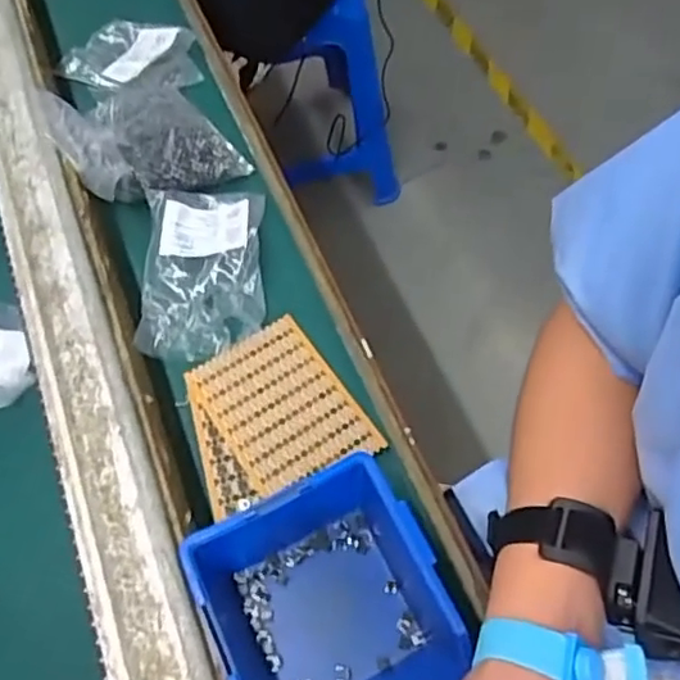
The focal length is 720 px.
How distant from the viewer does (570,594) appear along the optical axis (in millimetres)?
346

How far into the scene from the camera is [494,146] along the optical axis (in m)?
1.480

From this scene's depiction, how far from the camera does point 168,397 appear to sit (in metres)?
0.513

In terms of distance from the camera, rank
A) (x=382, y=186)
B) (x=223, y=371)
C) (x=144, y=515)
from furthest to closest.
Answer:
(x=382, y=186) → (x=223, y=371) → (x=144, y=515)

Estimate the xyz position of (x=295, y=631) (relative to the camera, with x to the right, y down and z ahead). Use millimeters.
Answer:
(-26, 175, 441)

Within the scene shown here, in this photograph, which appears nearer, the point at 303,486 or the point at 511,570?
the point at 511,570

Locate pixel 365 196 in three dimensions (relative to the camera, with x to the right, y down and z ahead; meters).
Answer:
(0.048, -0.272, 1.366)

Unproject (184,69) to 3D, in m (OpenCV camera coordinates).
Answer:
(-0.144, -0.250, 0.666)

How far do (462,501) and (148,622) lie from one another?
22.4 centimetres

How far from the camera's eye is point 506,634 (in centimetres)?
33.4

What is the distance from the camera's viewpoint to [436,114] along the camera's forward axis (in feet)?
4.841

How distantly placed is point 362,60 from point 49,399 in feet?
2.912

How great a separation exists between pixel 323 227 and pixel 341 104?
1.252ft

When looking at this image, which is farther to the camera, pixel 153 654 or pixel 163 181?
pixel 163 181

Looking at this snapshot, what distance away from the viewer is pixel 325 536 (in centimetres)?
46.4

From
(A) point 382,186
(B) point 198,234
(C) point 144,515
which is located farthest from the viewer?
(A) point 382,186

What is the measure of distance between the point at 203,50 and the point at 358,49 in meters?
0.528

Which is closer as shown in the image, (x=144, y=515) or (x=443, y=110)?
(x=144, y=515)

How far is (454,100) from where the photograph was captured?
1.475m

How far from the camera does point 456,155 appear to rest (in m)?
1.536

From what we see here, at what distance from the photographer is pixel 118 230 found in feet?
1.900

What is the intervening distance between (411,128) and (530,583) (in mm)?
1272

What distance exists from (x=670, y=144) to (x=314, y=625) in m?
0.333
